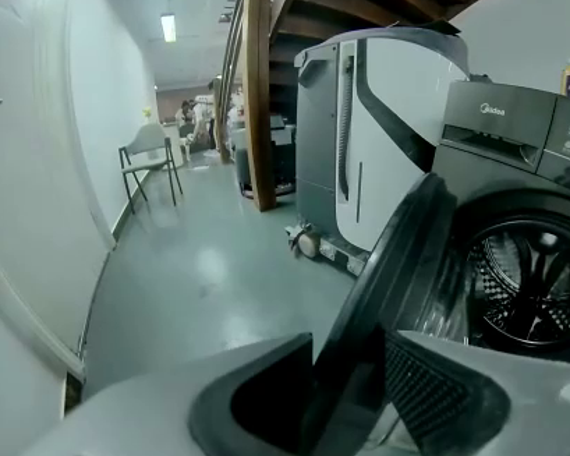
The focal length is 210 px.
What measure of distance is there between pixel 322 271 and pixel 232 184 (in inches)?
63.49

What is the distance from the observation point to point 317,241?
1076 millimetres

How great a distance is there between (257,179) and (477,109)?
144.1 centimetres

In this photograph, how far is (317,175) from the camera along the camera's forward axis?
866 mm

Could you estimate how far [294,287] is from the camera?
3.261ft

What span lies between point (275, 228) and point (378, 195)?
0.90 meters

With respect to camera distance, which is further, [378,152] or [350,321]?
[378,152]

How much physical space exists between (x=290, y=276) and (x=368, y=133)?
0.76 m

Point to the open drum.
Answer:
[537,282]

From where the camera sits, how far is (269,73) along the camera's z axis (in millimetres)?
1347

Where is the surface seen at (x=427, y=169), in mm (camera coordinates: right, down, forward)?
(408, -179, 510)

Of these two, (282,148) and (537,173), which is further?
(282,148)

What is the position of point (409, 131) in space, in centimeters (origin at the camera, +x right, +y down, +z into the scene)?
(34.9, -29.0, 51.0)

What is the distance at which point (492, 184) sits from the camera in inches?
9.49

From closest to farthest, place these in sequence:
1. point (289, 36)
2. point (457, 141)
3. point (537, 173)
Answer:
point (537, 173) < point (457, 141) < point (289, 36)

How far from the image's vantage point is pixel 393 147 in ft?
1.83

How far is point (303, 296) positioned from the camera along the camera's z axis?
37.13 inches

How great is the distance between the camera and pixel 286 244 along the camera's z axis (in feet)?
4.21
